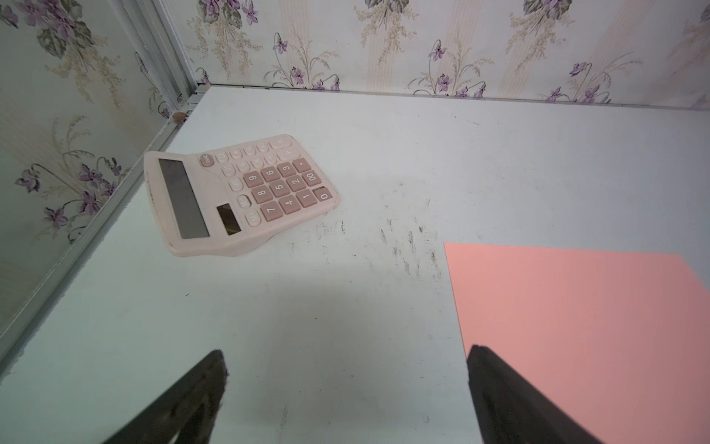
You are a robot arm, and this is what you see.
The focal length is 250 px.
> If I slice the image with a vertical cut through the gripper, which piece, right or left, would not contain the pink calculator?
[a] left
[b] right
b
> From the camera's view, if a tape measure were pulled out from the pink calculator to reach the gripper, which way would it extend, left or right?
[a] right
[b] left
a
